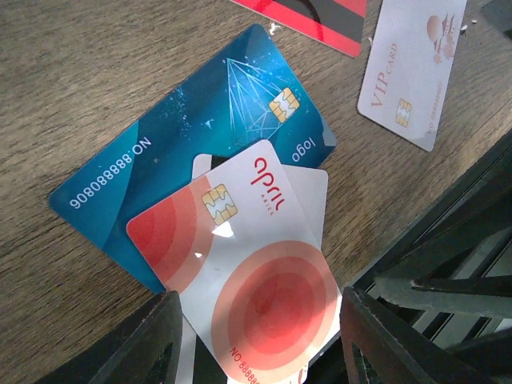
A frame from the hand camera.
To stop the red card at pixel (333, 22) from being pushed sideways into the blue card at pixel (246, 98), which side of the red card at pixel (333, 22) should a stopper go on, left or right, as the camera sees it?
left
If the red card at pixel (333, 22) were spun around to face directly toward the blue card at pixel (246, 98), which side of the picture would it be facing, right or left?
left
